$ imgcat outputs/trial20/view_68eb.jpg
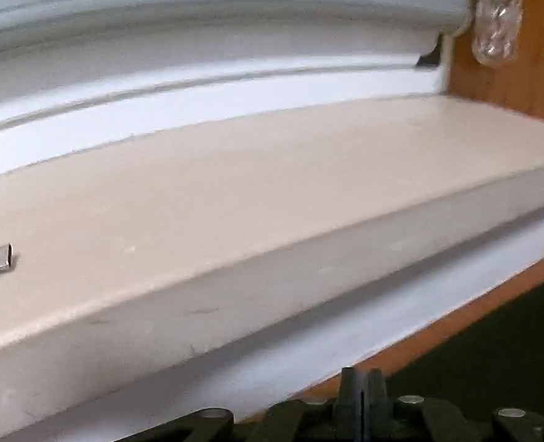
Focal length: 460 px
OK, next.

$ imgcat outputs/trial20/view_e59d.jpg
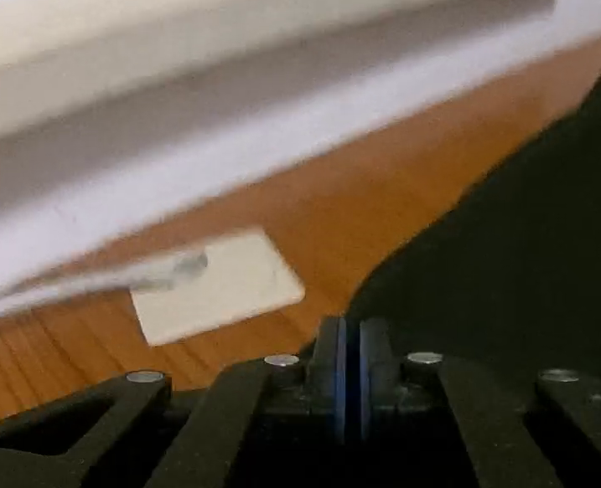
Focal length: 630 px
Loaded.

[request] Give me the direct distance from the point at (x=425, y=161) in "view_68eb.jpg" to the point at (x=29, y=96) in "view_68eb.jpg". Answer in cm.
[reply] roughly 18.3 centimeters
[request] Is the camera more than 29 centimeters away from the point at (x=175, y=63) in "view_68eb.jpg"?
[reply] nope
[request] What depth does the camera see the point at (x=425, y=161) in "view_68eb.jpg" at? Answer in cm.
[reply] It's about 19.0 centimeters away.
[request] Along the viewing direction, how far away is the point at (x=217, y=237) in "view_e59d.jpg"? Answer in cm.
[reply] I'd say 30.2 centimeters.
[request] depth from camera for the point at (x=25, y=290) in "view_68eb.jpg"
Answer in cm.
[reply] The depth is 11.1 centimeters.
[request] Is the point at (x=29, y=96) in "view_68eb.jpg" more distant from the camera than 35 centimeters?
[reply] nope
